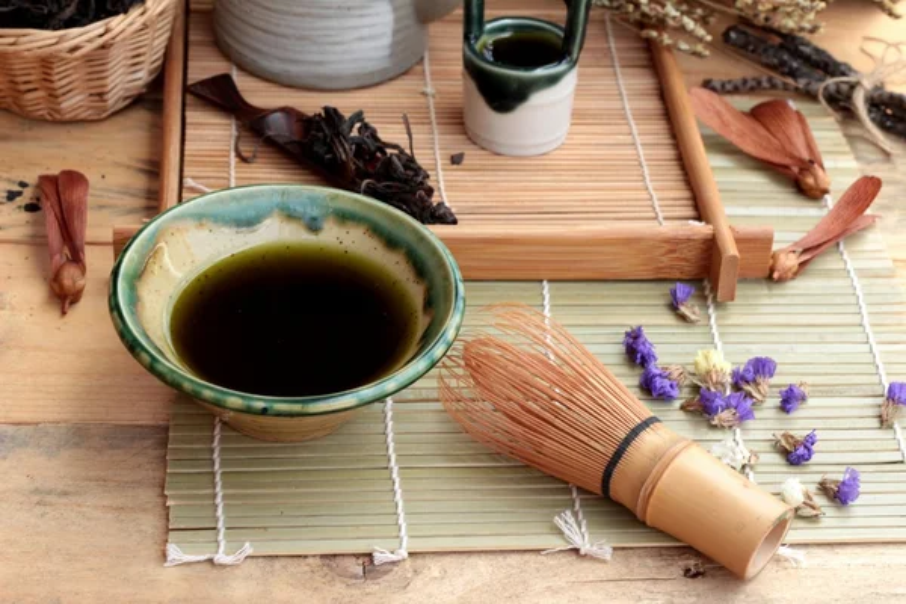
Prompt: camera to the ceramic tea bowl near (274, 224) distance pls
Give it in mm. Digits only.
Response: 566

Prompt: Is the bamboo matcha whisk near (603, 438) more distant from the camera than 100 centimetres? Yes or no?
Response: No

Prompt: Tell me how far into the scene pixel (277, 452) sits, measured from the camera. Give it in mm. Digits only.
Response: 554

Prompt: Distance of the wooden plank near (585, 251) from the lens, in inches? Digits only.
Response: 24.0

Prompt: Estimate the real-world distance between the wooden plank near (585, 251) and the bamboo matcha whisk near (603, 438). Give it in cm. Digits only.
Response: 9.3

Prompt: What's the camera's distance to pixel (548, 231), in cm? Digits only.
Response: 60.6

